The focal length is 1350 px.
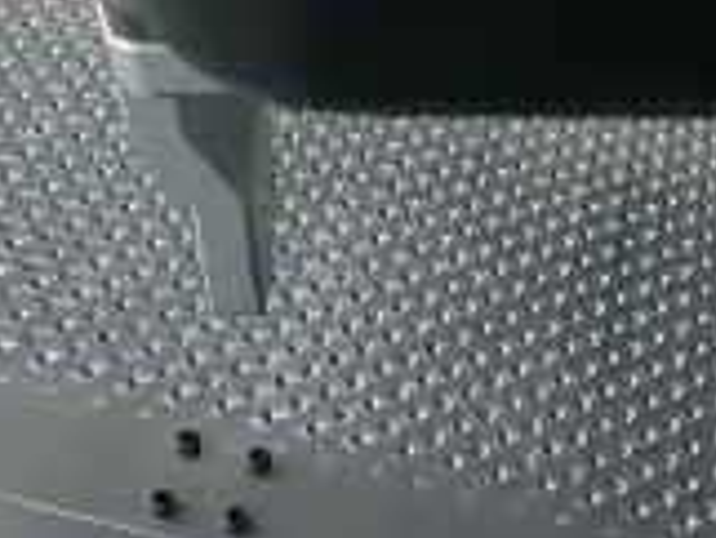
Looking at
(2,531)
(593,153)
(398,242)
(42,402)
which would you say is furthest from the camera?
(593,153)

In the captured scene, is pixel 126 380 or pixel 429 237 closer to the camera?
pixel 126 380

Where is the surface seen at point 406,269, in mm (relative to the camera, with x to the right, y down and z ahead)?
(23, 0, 647)

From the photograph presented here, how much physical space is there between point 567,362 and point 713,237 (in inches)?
4.94

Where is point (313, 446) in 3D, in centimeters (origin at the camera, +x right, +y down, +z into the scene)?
(-1.8, 7.4, 56.8)

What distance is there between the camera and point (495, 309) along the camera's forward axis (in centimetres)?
63.6

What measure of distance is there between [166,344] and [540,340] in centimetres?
17.1

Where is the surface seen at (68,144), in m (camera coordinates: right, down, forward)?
(-0.145, -0.063, 0.682)

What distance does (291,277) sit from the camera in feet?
2.081

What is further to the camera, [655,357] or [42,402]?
[655,357]

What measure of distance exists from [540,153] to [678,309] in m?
0.121

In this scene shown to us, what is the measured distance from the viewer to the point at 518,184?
27.51 inches

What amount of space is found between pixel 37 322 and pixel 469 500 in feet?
0.667

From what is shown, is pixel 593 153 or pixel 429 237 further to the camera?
pixel 593 153

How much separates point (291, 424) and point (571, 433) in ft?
0.400

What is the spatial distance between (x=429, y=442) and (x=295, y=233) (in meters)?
0.135

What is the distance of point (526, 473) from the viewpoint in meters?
0.570

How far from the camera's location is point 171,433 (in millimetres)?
565

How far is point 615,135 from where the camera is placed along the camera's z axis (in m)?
0.738

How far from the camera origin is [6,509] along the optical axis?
0.532m

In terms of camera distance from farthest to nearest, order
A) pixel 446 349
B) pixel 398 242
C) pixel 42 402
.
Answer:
1. pixel 398 242
2. pixel 446 349
3. pixel 42 402

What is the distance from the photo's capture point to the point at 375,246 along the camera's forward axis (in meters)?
0.656

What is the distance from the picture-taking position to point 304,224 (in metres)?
0.662
